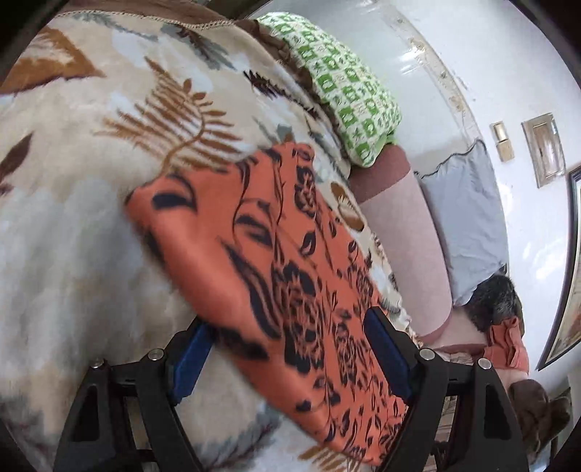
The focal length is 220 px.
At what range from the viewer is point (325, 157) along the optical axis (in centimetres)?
43.1

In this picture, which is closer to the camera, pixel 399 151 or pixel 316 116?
pixel 316 116

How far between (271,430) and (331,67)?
2.076ft

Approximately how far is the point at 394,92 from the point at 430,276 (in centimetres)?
71.4

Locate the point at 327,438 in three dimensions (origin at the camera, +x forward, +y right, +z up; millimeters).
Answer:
(138, 33, -162)

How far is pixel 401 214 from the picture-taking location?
1.971 ft

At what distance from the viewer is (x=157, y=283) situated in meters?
0.100

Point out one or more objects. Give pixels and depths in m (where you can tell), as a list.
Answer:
- grey pillow (464, 217): 0.646 m
- pink bolster (403, 247): 0.632 m
- cream leaf-patterned blanket (73, 217)
- green checked pillow (348, 86): 0.413 m

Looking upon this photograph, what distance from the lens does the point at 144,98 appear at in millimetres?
117

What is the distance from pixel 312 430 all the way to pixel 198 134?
26.1 centimetres

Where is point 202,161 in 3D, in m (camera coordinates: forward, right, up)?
(0.152, -0.066, 0.067)

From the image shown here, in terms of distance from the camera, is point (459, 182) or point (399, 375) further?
point (459, 182)

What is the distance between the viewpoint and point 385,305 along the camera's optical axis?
18.19 inches

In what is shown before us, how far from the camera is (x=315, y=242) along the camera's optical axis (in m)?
0.223

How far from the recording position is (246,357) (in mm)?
118

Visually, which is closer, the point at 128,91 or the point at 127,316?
the point at 127,316

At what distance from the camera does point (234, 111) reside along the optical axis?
0.716 ft

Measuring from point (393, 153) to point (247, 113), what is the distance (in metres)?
0.545
